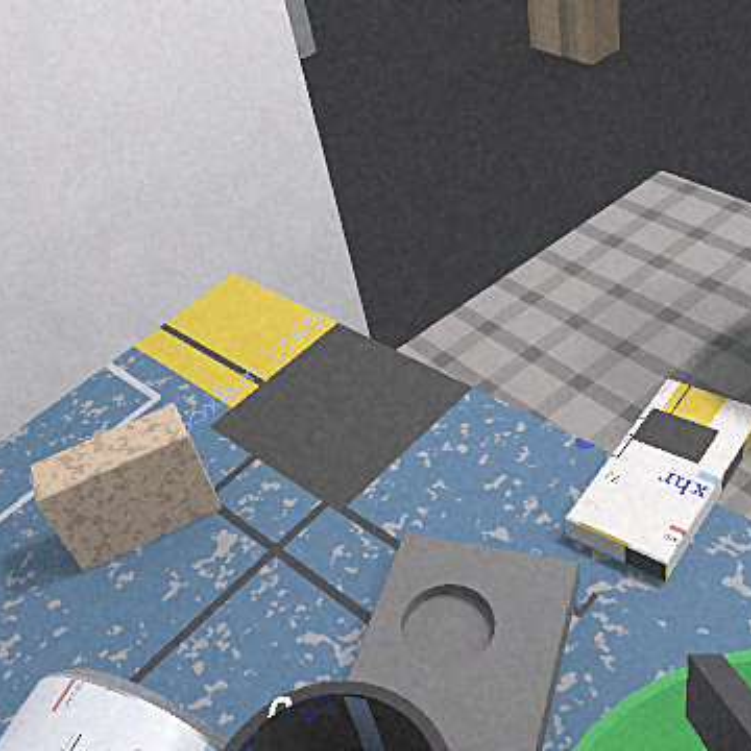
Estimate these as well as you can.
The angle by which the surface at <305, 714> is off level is 89°.
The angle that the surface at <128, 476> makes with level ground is 90°.
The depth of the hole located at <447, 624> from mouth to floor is 0.5 cm.
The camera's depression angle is 42°.
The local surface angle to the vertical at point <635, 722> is 52°.
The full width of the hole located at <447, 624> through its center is 2.8 cm.
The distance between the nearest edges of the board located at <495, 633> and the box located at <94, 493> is 7.4 cm.
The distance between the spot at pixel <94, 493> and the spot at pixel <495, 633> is 14.1 cm.
